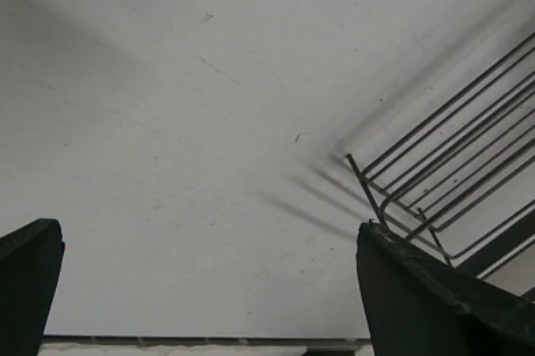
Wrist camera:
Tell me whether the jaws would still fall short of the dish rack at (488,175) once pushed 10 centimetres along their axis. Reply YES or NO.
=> YES
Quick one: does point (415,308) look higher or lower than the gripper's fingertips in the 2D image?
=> lower
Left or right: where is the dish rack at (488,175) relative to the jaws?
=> right
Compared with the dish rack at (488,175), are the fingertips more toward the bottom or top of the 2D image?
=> bottom
